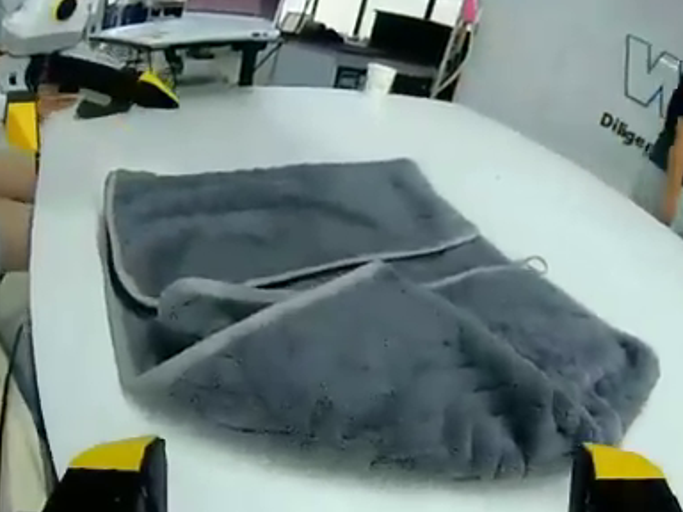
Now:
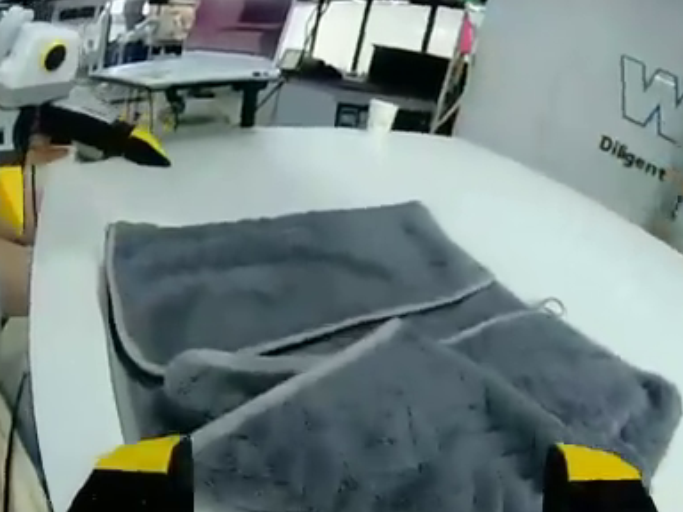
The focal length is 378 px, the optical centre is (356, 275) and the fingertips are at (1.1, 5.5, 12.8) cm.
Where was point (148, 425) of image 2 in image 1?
[142, 355]
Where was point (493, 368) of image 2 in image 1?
[471, 312]
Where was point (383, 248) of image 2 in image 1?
[371, 199]
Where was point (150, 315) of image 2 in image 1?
[146, 257]
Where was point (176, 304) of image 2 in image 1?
[171, 247]
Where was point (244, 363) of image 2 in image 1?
[233, 292]
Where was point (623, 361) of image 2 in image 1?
[602, 321]
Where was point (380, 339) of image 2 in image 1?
[361, 277]
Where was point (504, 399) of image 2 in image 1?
[475, 337]
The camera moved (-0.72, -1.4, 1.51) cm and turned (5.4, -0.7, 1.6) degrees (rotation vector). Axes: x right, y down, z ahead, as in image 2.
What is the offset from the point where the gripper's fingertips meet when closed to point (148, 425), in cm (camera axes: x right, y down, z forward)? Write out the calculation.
In image 1: (142, 355)
Lens distortion: too large to triangulate
Depth ~ 15.2 cm
Right of the camera ~ -10.1 cm
Down from the camera ~ 7.3 cm
Offset = (right, down, depth) - fingertips = (-10.1, 7.3, 15.2) - (1.1, 5.5, 12.8) = (-11.2, 1.8, 2.4) cm
If I closed now, would that point be between the fingertips? no
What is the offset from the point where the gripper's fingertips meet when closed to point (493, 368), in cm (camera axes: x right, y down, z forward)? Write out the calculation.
In image 1: (471, 312)
Lens distortion: too large to triangulate
Depth ~ 24.2 cm
Right of the camera ~ 9.4 cm
Down from the camera ~ 6.4 cm
Offset = (right, down, depth) - fingertips = (9.4, 6.4, 24.2) - (1.1, 5.5, 12.8) = (8.3, 0.9, 11.4) cm
If I closed now, would that point be between the fingertips? no
